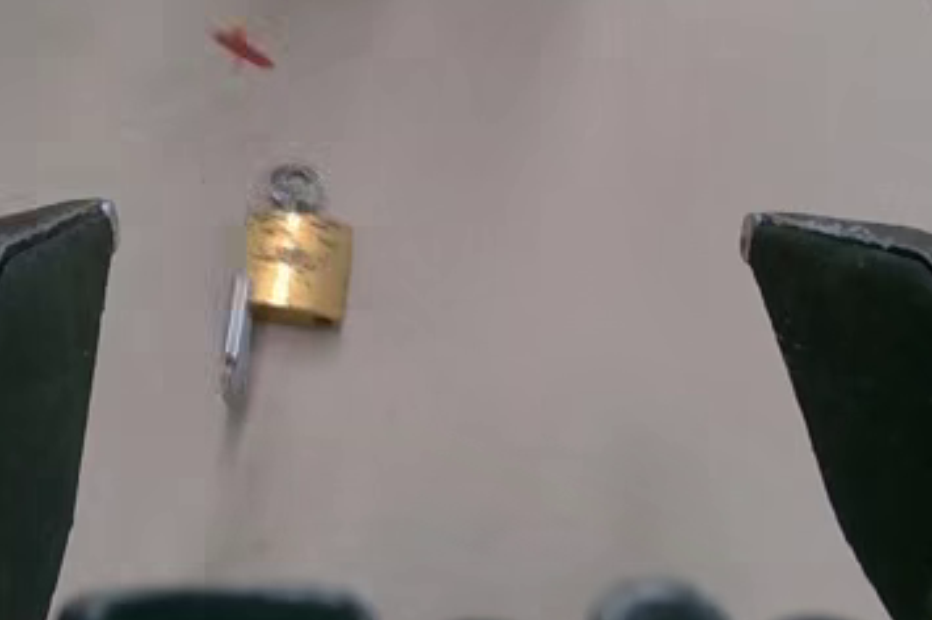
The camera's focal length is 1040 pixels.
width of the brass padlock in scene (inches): 0.9
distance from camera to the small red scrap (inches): 10.0
